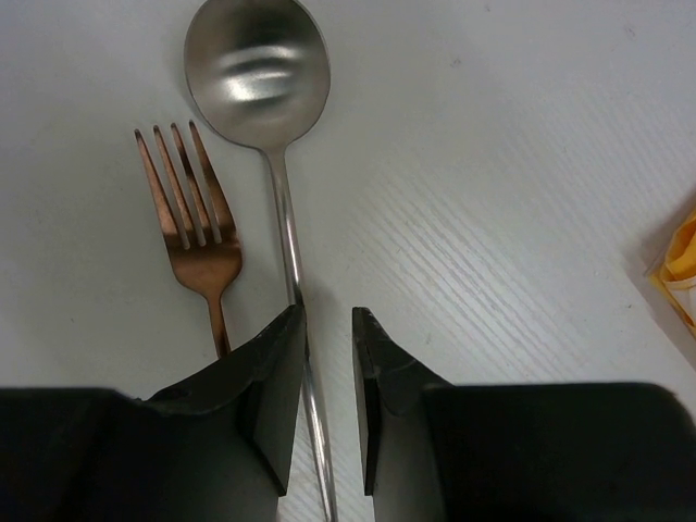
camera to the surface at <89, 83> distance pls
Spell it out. Fifteen centimetres.
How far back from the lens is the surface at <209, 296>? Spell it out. Sixteen centimetres.
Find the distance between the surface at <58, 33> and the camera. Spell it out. Fourteen centimetres.
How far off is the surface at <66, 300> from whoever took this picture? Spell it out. Fifteen centimetres.
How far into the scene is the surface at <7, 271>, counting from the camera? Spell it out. Fifteen centimetres.
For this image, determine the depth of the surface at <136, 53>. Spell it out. Fifteen centimetres.
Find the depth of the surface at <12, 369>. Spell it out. Fifteen centimetres.
